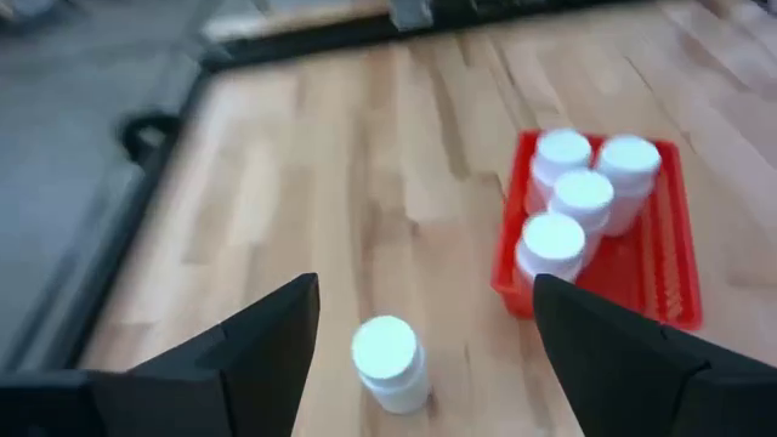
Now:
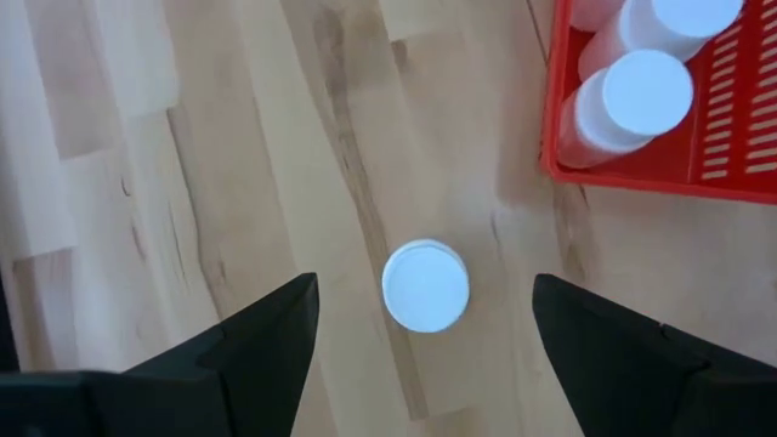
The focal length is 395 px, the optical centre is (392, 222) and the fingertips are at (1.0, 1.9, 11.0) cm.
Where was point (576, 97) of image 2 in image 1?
[515, 245]
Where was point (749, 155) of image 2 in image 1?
[667, 301]
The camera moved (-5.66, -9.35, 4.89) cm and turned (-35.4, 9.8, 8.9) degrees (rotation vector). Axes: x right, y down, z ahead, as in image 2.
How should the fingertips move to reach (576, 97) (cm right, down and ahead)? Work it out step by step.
Same point in image 1: (515, 245)
Lens distortion: small
With the camera's turn undone = (515, 245) rotated by (35.4, -9.8, -8.9) degrees = (439, -39)
Disparity in x = 439 - 576 = -137 px
Pixels from centre = 439 - 392 = 47 px
Depth = (focal length * move right - pixels from centre * move ahead) / disparity = (395 * (-5.66) - 47 * 4.89) / (-137) = (-2235.7 - 229.83) / (-137) = -2465.53 / (-137) = 18.0 cm
Right of the camera = (x - centre x) * depth / focal length = (576 - 392) * 18.0 / 395 = 8.4 cm
Down from the camera = (y - centre y) * depth / focal length = (97 - 222) * 18.0 / 395 = -5.7 cm
From the fingertips = (right, down, depth) - fingertips = (8.4, -5.7, 18.0) - (1.0, 1.9, 11.0) = (7.4, -7.6, 7.0) cm
If I closed now, would that point be between the fingertips? no
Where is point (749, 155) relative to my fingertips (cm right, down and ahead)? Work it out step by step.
Same point in image 1: (667, 301)
Lens distortion: small
With the camera's turn undone = (667, 301) rotated by (35.4, -9.8, -8.9) degrees = (587, 10)
Disparity in x = 587 - 749 = -162 px
Pixels from centre = 587 - 392 = 195 px
Depth = (focal length * move right - pixels from centre * move ahead) / disparity = (395 * (-5.66) - 195 * 4.89) / (-162) = (-2235.7 - 953.55) / (-162) = -3189.25 / (-162) = 19.7 cm
Right of the camera: about 18.1 cm
Down from the camera: about -3.4 cm
From the fingertips = (right, down, depth) - fingertips = (18.1, -3.4, 19.7) - (1.0, 1.9, 11.0) = (17.1, -5.3, 8.7) cm
If I closed now, would that point be between the fingertips? no
